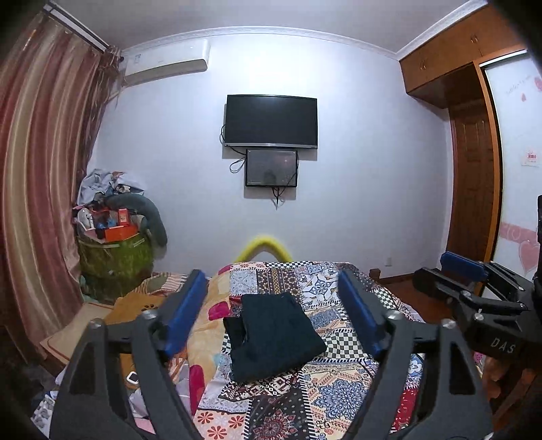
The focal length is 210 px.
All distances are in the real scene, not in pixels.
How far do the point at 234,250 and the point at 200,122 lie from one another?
3.679 ft

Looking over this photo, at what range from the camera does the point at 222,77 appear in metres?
1.459

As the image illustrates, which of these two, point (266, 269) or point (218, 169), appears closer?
point (266, 269)

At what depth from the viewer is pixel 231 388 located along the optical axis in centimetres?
39.2

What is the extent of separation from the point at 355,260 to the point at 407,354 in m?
1.955

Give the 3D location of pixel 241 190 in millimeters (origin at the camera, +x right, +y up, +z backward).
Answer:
(-245, 220, -1646)

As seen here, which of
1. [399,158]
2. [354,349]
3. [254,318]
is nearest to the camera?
[354,349]

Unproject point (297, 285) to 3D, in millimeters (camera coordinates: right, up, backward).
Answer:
(115, -304, -902)

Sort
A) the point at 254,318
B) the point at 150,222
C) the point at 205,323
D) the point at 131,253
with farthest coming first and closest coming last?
the point at 150,222, the point at 131,253, the point at 205,323, the point at 254,318

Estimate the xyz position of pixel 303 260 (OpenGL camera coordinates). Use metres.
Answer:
(0.275, -0.368, -1.790)

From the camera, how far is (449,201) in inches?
70.13

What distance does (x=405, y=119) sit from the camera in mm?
1624

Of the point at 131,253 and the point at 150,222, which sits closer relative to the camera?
the point at 131,253

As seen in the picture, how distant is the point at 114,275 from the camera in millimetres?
1200

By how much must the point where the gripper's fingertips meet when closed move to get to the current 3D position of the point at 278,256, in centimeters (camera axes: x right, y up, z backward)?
(5.3, -28.7, -160.5)

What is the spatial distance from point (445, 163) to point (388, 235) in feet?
3.967

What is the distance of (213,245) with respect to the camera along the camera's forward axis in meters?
1.704

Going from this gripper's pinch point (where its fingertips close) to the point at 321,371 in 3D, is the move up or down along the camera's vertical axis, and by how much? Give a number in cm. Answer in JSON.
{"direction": "down", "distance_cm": 34.1}

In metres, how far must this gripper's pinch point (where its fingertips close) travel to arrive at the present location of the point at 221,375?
0.509

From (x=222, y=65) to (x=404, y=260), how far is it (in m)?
2.643

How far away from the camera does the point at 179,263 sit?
170.7 centimetres

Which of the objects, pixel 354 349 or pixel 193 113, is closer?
pixel 354 349

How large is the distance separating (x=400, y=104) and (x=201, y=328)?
7.897 ft

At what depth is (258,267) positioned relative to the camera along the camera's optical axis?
38.33 inches

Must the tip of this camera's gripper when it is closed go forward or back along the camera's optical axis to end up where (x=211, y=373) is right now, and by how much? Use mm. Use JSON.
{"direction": "forward", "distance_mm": 292}

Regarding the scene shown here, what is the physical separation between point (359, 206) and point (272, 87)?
1288mm

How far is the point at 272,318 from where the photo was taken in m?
0.589
